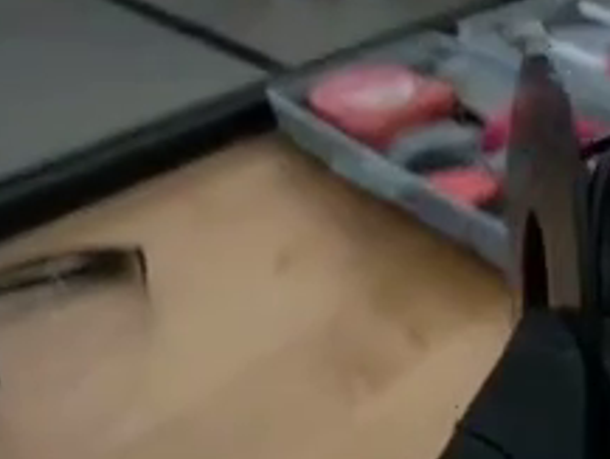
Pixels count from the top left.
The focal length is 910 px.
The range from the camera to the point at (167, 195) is 42.1 cm.
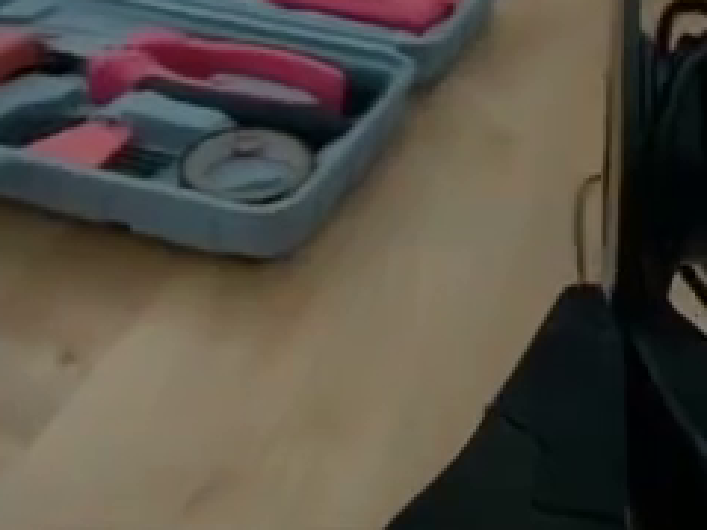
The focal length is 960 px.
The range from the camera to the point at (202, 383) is 27.0 cm.
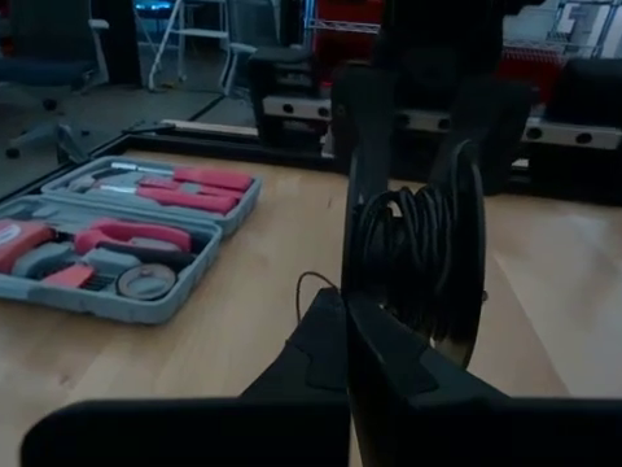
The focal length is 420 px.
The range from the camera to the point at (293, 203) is 48.9 cm.
